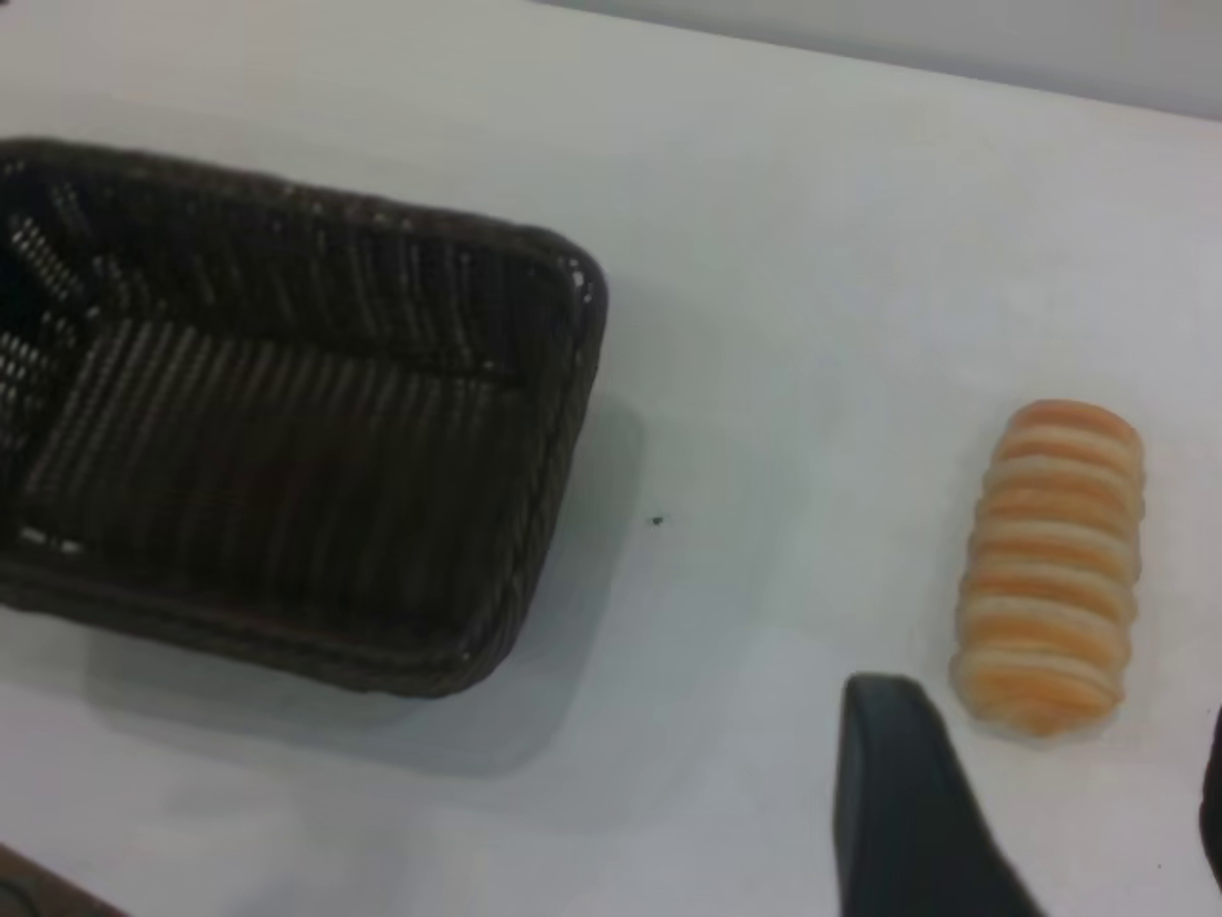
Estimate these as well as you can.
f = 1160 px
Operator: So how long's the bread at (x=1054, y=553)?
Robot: 13.8 cm
